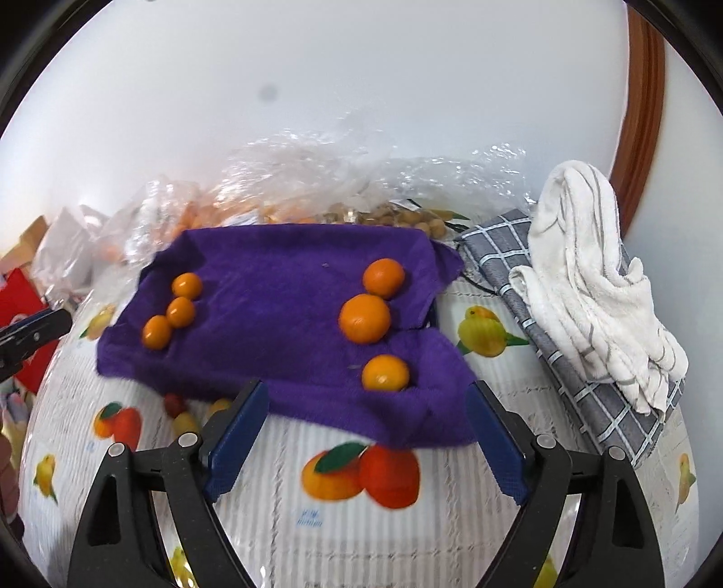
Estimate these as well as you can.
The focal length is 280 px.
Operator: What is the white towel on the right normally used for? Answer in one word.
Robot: Drying
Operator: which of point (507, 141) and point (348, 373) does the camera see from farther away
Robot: Point (507, 141)
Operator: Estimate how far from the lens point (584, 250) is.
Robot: 19.8 centimeters
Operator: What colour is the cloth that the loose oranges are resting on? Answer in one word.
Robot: Purple
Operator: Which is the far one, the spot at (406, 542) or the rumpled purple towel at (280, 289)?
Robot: The rumpled purple towel
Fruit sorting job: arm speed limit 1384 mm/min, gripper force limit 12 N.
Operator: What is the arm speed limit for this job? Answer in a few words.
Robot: 1384 mm/min
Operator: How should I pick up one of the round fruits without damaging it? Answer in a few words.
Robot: Grip gently, avoid squeezing
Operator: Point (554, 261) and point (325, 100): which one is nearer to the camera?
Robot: Point (554, 261)
